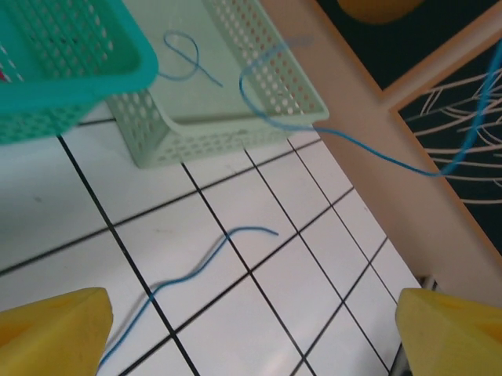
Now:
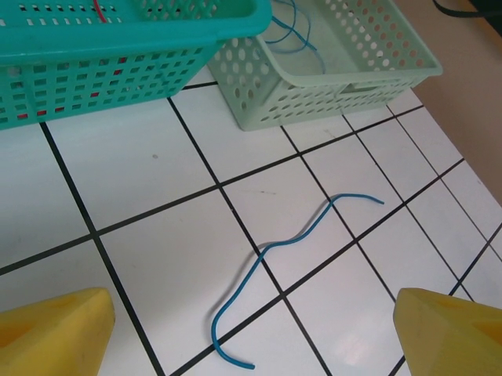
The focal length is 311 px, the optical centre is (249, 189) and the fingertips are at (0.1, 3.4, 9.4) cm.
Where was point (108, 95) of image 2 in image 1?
out of view
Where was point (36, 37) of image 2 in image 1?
out of view
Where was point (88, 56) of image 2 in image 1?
out of view
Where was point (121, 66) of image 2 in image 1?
out of view
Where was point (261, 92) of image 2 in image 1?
[154, 136]
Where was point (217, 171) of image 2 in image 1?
[110, 212]
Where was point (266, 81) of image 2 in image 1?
[158, 127]
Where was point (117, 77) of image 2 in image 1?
out of view
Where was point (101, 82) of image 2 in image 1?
out of view
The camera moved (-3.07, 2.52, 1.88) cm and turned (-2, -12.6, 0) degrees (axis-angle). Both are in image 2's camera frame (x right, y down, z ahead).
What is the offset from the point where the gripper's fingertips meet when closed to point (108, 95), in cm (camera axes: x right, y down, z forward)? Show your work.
Same point in image 1: out of view, so can't triangulate
Depth ≈ 21.5 cm
Right of the camera = (x − centre x) × depth ÷ focal length = (108 − 249) × 21.5 ÷ 311 = -9.7 cm
Down from the camera = (y − centre y) × depth ÷ focal length = (95 − 189) × 21.5 ÷ 311 = -6.5 cm
From the fingertips = (right, down, depth) − fingertips = (-9.7, -6.5, 21.5) − (0.1, 3.4, 9.4) = (-9.8, -9.9, 12.1) cm
Is that point where the fingertips would close? no
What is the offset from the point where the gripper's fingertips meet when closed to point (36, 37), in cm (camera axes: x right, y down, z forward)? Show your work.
Same point in image 1: out of view, so can't triangulate
Depth ≈ 12.4 cm
Right of the camera = (x − centre x) × depth ÷ focal length = (36 − 249) × 12.4 ÷ 311 = -8.5 cm
Down from the camera = (y − centre y) × depth ÷ focal length = (37 − 189) × 12.4 ÷ 311 = -6.1 cm
From the fingertips = (right, down, depth) − fingertips = (-8.5, -6.1, 12.4) − (0.1, 3.4, 9.4) = (-8.6, -9.5, 3.0) cm
Is that point where the fingertips would close? no
